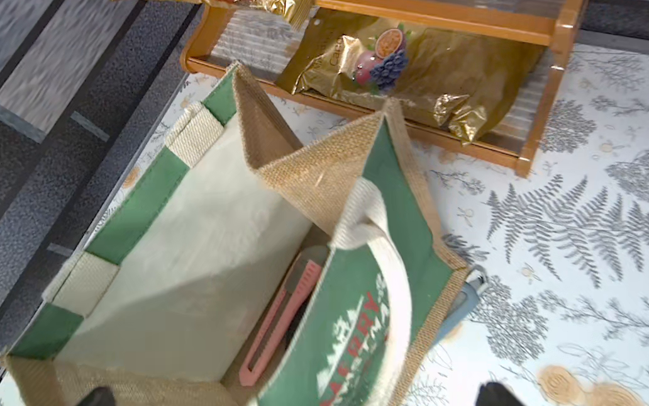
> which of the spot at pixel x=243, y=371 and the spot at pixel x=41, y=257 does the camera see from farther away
spot at pixel x=41, y=257
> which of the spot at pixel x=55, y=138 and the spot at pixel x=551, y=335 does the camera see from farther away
spot at pixel x=55, y=138
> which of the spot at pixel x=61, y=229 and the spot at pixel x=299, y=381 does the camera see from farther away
spot at pixel x=61, y=229
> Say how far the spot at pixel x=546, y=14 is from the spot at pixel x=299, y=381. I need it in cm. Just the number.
30.7
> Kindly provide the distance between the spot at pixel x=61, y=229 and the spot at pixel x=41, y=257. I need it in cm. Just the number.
4.6
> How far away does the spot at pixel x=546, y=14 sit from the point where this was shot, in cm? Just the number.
33.1
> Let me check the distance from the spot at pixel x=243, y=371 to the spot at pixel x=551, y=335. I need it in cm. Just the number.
28.8
